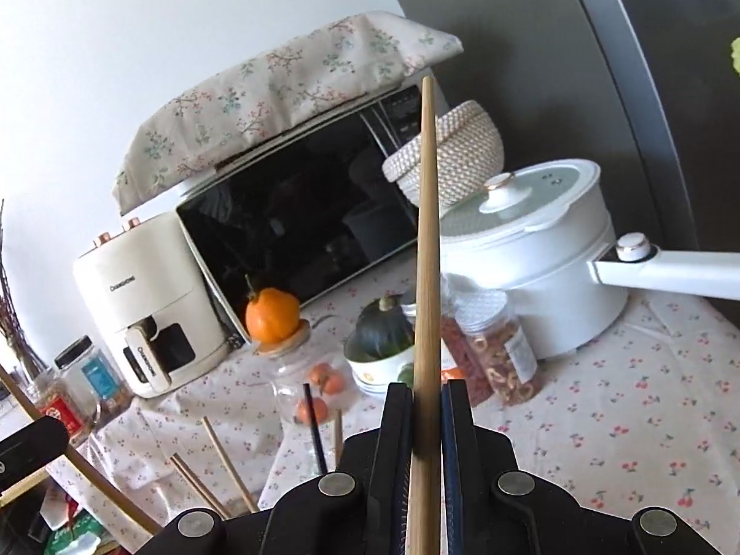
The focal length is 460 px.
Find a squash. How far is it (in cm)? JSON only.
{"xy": [272, 311], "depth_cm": 58.7}
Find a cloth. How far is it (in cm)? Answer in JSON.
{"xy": [365, 53], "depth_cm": 66.7}
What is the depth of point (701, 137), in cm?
58.3
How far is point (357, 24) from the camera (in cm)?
66.3
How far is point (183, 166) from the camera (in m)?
0.583
